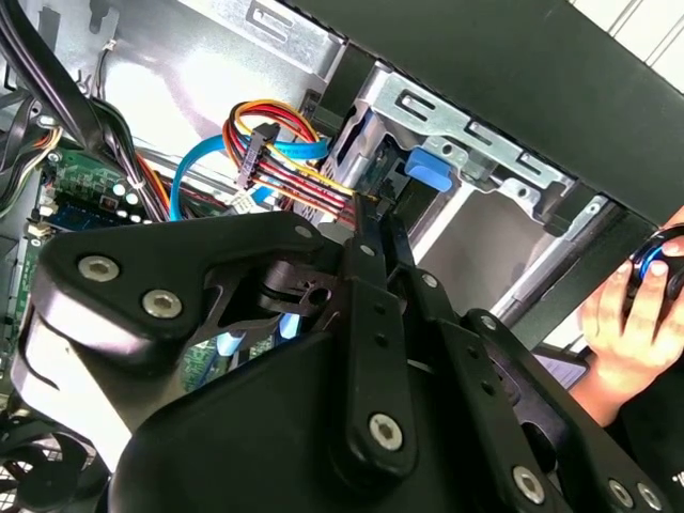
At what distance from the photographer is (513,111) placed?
0.412 ft

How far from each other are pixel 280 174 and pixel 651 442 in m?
0.575

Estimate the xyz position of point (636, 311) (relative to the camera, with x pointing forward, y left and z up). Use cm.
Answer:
(36.4, -25.7, -5.1)

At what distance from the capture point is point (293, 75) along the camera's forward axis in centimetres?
27.7

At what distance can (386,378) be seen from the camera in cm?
7.7

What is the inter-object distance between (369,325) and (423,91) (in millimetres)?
74

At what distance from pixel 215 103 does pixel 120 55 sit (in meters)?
0.062

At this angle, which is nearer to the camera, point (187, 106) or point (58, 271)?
point (58, 271)

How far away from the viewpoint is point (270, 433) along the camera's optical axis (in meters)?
0.066

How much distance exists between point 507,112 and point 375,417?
100 mm

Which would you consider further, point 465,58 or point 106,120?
point 106,120

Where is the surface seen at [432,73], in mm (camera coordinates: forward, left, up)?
(118, -26, 50)

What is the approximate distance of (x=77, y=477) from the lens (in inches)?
12.98

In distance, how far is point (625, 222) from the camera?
151 millimetres

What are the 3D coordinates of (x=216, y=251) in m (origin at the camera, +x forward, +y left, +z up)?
(0.092, 0.027, 0.000)

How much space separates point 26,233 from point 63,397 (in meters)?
0.304

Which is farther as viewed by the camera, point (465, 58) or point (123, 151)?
point (123, 151)

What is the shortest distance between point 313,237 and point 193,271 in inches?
1.56

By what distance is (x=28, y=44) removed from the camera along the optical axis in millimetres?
144

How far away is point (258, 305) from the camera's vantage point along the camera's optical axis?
0.115 metres

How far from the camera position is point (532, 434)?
0.102m

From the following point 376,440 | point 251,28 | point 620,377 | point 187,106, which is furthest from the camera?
point 620,377

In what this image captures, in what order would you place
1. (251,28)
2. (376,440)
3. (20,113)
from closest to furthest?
1. (376,440)
2. (251,28)
3. (20,113)
